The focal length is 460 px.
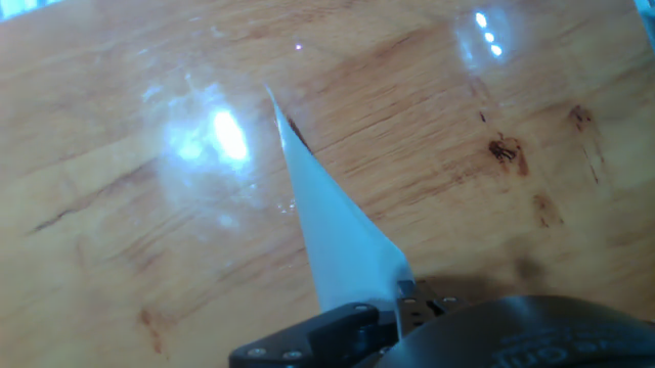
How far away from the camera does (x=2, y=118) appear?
0.741 ft
